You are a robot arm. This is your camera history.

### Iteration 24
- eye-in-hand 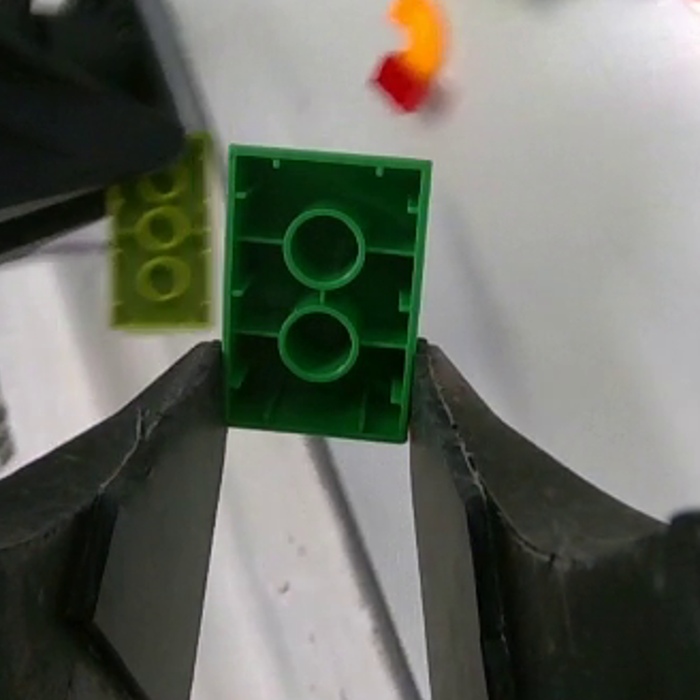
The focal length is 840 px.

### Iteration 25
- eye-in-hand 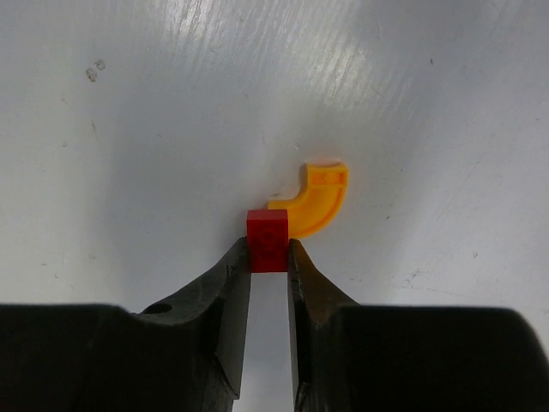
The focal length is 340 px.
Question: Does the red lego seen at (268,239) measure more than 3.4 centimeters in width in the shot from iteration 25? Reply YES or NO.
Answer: NO

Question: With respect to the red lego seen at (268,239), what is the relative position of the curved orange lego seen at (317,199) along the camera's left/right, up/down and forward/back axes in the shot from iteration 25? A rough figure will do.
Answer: Right by 2 centimeters, up by 2 centimeters, forward by 1 centimeter

